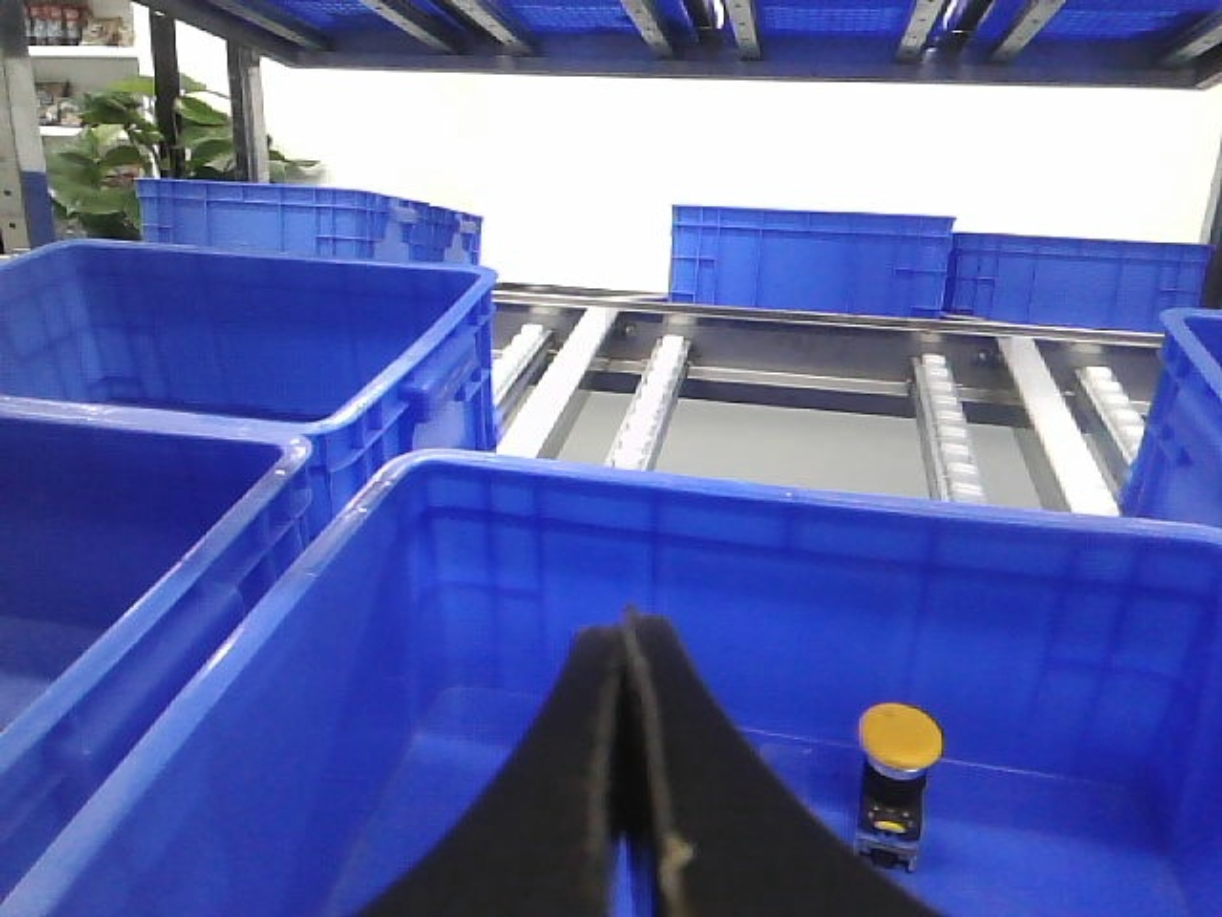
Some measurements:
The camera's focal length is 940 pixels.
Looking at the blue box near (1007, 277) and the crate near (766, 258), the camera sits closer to the crate.
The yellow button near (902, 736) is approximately 4 cm in width.
